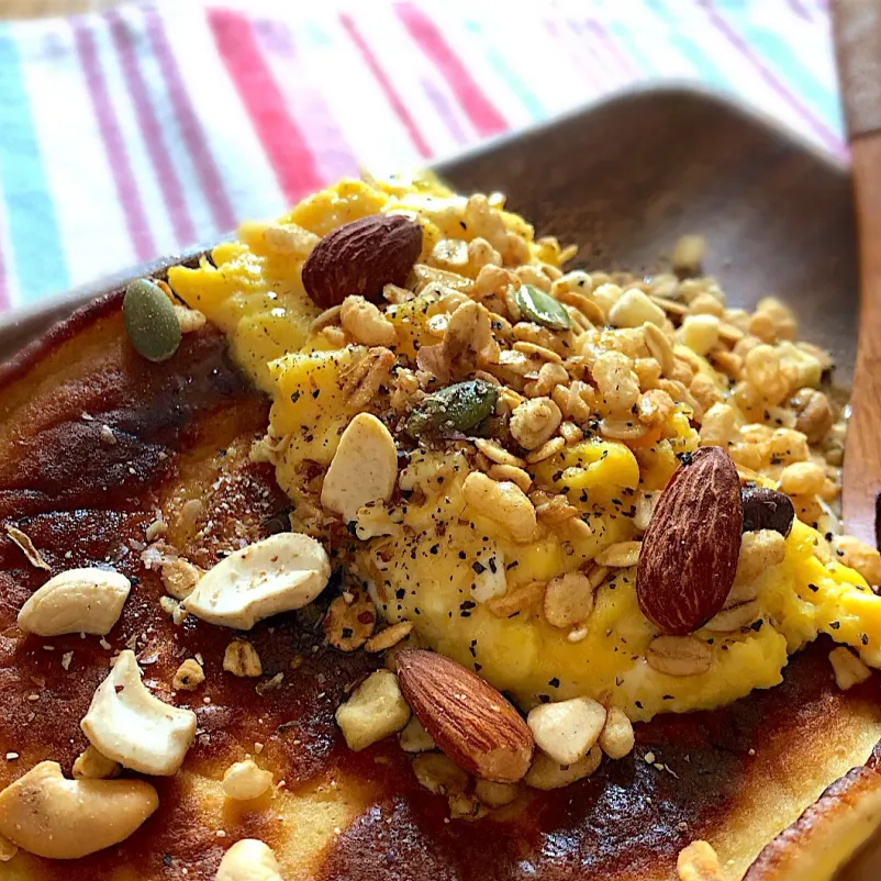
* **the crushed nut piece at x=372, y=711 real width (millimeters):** 10
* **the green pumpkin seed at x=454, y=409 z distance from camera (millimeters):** 220
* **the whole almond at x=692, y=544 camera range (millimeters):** 209
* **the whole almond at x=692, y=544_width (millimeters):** 12
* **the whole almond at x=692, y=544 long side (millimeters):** 24
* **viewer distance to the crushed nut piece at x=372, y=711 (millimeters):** 209
